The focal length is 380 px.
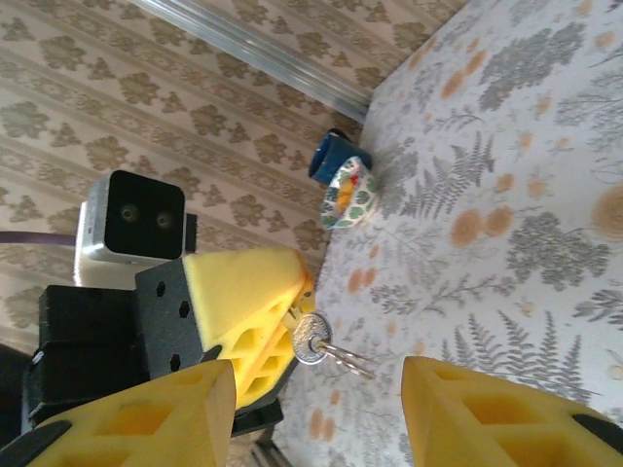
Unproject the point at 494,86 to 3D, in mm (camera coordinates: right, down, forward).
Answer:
(204, -166, 426)

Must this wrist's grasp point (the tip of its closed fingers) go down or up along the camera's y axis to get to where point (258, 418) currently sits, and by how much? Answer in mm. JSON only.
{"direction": "down", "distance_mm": 48}

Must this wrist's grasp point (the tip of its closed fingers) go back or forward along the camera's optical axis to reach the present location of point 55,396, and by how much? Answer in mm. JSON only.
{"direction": "forward", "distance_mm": 32}

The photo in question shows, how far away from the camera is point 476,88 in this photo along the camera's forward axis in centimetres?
45.9

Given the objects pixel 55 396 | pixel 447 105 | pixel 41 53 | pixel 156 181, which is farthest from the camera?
pixel 41 53

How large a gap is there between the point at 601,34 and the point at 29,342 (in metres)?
0.80

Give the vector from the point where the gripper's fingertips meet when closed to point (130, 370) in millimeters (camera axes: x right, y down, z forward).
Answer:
(-72, 17, 52)

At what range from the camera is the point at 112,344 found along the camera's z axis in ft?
0.48

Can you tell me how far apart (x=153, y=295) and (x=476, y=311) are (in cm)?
28.2

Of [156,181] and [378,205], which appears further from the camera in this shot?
[378,205]

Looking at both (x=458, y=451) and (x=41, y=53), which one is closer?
(x=458, y=451)

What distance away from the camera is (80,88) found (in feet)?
2.21

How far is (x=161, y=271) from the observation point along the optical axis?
5.46 inches

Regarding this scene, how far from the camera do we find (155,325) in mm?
135

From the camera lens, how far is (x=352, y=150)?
2.149ft

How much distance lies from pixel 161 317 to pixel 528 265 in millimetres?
280

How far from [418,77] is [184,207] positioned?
1.803 feet

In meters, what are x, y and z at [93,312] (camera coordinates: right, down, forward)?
(-0.086, 0.031, 0.147)

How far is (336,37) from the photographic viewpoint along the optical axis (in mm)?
721

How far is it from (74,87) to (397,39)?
0.59 metres

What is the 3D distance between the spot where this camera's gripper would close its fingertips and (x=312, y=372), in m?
0.52

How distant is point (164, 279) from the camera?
0.447 ft

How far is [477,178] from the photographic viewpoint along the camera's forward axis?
0.40 m

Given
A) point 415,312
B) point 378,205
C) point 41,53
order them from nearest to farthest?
point 415,312 < point 378,205 < point 41,53

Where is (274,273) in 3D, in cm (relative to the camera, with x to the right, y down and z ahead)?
(-1.3, 1.4, 12.7)

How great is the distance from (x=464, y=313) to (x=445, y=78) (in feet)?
1.17

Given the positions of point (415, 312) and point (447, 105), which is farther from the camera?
point (447, 105)
